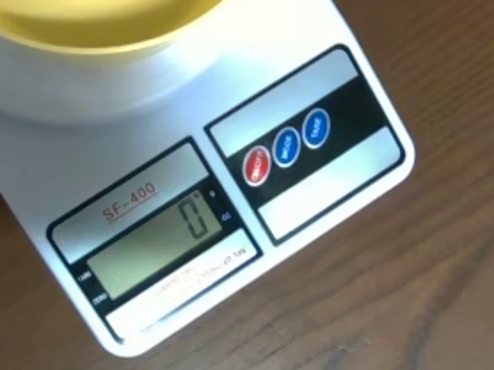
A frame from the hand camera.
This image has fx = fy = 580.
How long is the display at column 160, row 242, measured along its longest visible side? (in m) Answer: 0.051 metres
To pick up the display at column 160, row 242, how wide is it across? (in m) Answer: 0.017 metres
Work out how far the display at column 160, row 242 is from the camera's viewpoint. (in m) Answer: 0.226 metres
